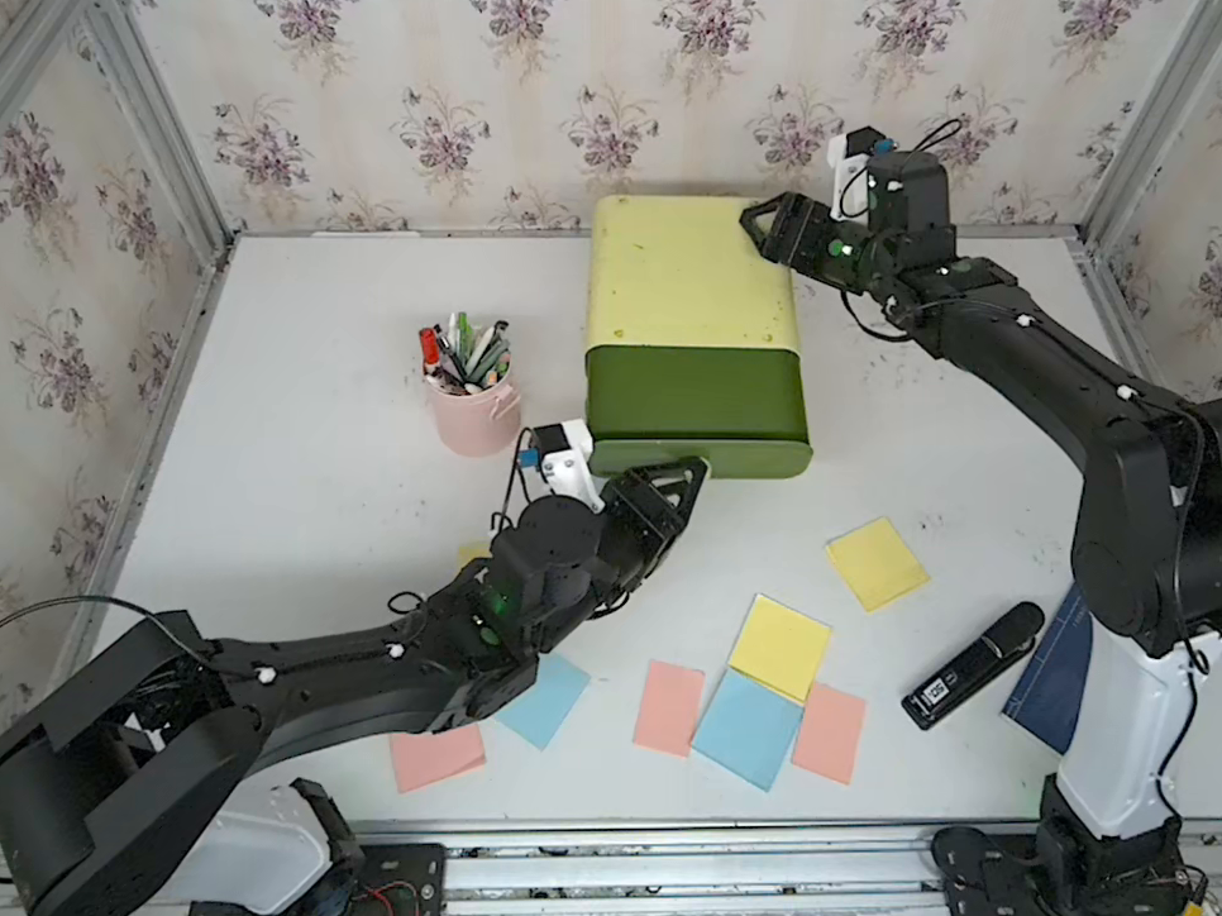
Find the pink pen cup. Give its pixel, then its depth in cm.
(482, 421), 96.2 cm
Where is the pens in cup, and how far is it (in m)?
(457, 354), 0.981 m
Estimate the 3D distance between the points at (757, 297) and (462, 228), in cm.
52.8
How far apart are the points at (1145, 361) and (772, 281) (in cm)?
59.9
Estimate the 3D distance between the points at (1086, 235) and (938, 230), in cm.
64.0
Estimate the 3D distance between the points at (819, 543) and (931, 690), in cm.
17.6
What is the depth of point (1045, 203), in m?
1.260
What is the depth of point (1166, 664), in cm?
55.4
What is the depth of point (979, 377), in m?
0.676
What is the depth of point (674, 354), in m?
0.871
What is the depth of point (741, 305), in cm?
86.9
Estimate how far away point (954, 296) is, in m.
0.685
